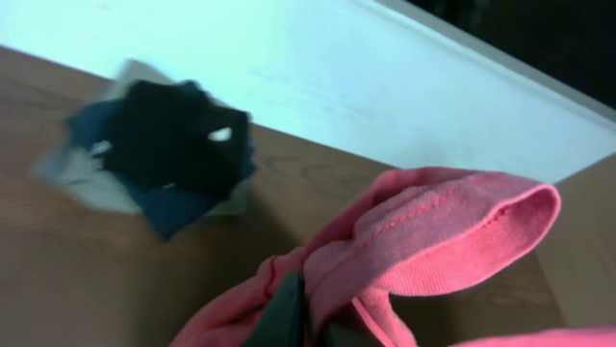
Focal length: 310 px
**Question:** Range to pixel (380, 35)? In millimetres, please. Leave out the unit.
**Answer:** 563

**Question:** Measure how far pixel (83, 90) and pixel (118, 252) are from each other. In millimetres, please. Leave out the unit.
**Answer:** 353

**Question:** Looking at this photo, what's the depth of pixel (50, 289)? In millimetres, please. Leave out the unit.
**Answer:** 437

